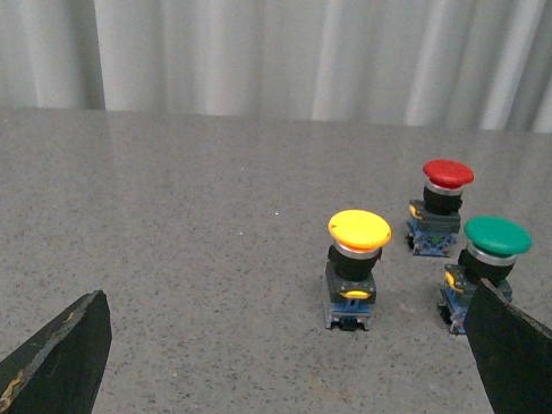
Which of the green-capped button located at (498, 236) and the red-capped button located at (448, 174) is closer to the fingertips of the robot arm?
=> Among the green-capped button located at (498, 236) and the red-capped button located at (448, 174), the end effector's fingertips are closer to the green-capped button.
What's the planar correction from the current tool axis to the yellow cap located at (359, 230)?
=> To line the gripper up with the yellow cap located at (359, 230) in its own frame, it should move 6.5 centimeters right and 8.3 centimeters down.
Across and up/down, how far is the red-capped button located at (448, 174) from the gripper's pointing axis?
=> To line the gripper up with the red-capped button located at (448, 174) in its own frame, it should move 15.4 centimeters right and 8.4 centimeters down.
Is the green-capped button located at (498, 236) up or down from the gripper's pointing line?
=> To aim directly at the green-capped button located at (498, 236), the end effector must shift, in its own frame, down.
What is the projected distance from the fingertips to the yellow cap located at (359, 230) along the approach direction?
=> Counting only the direction the gripper points, the yellow cap located at (359, 230) is ahead of the jaw tips by 15.7 centimeters.
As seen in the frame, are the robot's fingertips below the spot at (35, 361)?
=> No.
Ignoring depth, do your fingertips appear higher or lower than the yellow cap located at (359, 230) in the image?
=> The fingertips are lower in the image.
